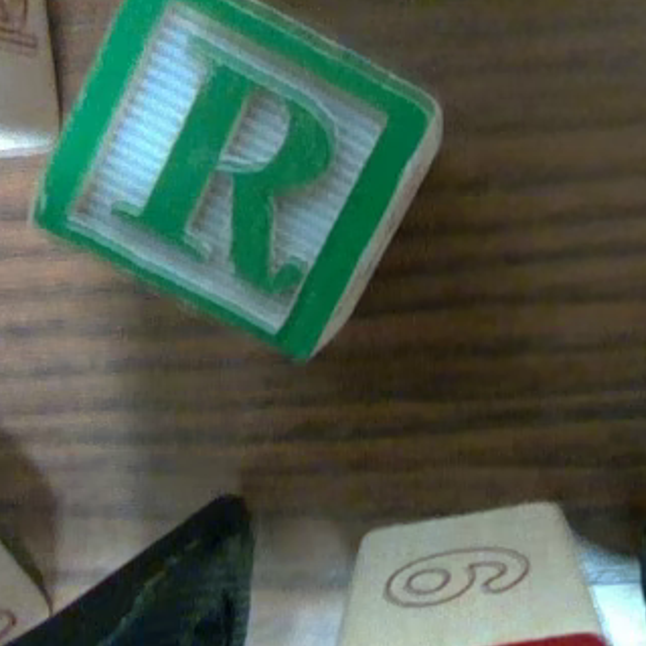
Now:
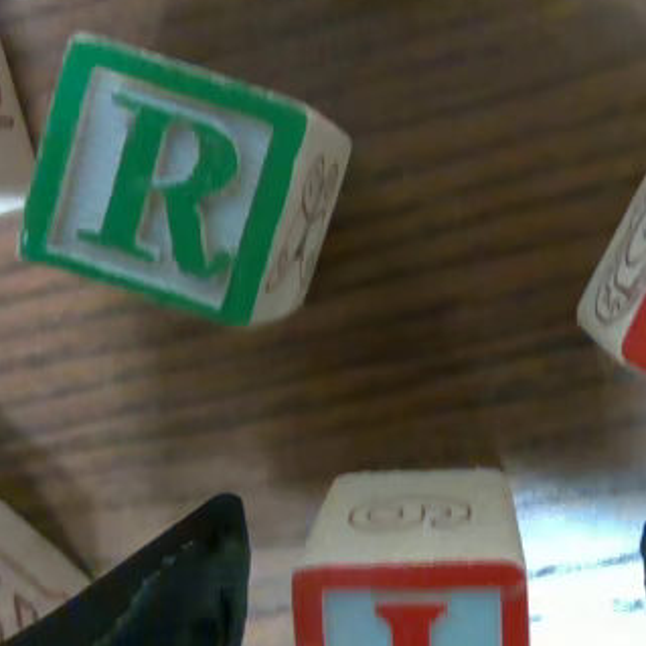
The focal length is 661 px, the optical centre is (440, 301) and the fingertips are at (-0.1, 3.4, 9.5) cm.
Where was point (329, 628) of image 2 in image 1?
out of view
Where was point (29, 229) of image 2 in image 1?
[49, 192]
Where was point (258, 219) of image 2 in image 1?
[346, 231]
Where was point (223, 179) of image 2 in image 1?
[311, 172]
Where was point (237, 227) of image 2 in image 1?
[318, 236]
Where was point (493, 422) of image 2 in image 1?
[542, 484]
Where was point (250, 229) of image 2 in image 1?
[333, 242]
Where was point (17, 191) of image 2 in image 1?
[30, 131]
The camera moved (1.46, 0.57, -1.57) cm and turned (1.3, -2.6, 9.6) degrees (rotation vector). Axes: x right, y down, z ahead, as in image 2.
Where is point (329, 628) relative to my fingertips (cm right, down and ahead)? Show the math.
In image 1: out of view, so can't triangulate
Estimated depth ≈ 8.0 cm
Right of the camera = (x - centre x) · depth / focal length = (329 - 440) · 8.0 / 661 = -1.3 cm
Down from the camera = (y - centre y) · depth / focal length = (628 - 301) · 8.0 / 661 = 4.0 cm
Offset = (right, down, depth) - fingertips = (-1.3, 4.0, 8.0) - (-0.1, 3.4, 9.5) = (-1.2, 0.6, -1.5) cm
If I closed now, would that point be between the fingertips? yes
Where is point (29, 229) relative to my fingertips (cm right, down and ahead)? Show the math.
In image 1: (49, 192)
Lens distortion: small
Without the rotation = (49, 192) rotated by (-1.3, 2.6, -9.6) degrees = (78, 272)
Parallax in x = 78 - 29 = 49 px
Pixels from centre = 78 - 440 = -362 px
Depth = (focal length · move right - pixels from centre · move ahead) / parallax = (661 · 1.46 - (-362) · (-1.57)) / 49 = (965.06 - 568.34) / 49 = 396.72 / 49 = 8.1 cm
Right of the camera = (x - centre x) · depth / focal length = (29 - 440) · 8.1 / 661 = -5.0 cm
Down from the camera = (y - centre y) · depth / focal length = (229 - 301) · 8.1 / 661 = -0.9 cm
Offset = (right, down, depth) - fingertips = (-5.0, -0.9, 8.1) - (-0.1, 3.4, 9.5) = (-4.9, -4.3, -1.4) cm
If I closed now, would that point be between the fingertips? no
